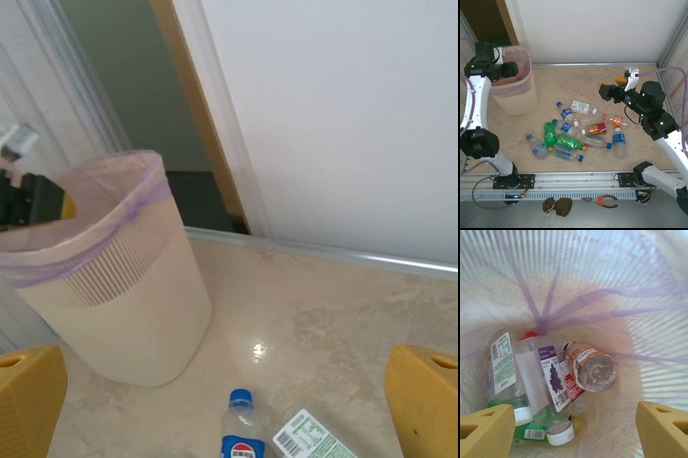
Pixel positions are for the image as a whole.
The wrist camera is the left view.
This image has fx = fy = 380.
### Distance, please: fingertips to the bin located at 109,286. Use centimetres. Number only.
40.4

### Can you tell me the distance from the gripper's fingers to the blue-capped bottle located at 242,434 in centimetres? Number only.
40.2

